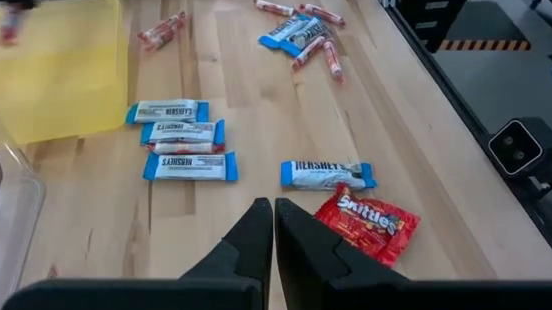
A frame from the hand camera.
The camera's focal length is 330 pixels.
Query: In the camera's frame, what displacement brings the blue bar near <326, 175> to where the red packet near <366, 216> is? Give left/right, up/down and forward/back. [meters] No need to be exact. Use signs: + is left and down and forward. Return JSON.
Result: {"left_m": -0.03, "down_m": 0.04, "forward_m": -0.03}
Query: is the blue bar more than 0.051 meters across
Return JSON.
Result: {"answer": false}
